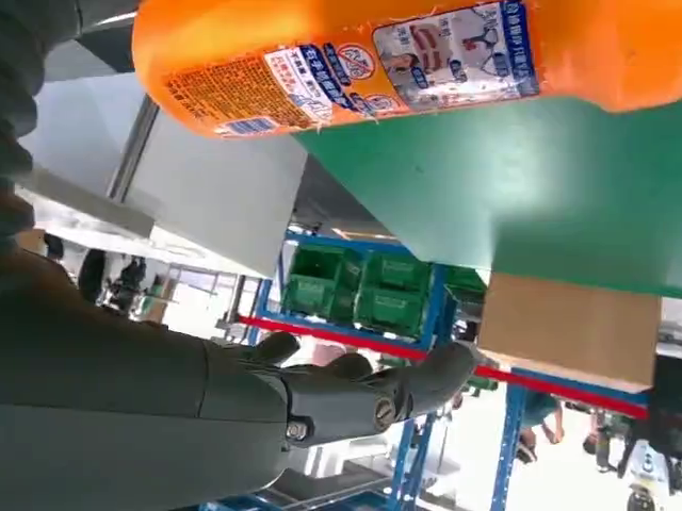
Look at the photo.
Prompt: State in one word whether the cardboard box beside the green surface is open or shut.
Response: Shut

Prompt: What's the spatial distance between the bottle at pixel column 451, row 48 and the spot at column 301, row 68?
Response: about 60 millimetres

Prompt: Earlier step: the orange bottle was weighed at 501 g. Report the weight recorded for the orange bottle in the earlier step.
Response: The orange bottle was recorded at 501 g.

Prompt: For the log: distance between the spot at column 331, row 61 and the spot at column 367, row 55?
Response: about 15 millimetres

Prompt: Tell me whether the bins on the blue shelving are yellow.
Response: No, they are green.

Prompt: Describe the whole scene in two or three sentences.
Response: A dark robotic hand is in the foreground, with an orange bottle bearing a printed label near a green surface. Behind it are a brown cardboard box, blue shelving with green bins, and a red horizontal bar. The view looks tilted or upside down, and several people can be seen in the bright background.

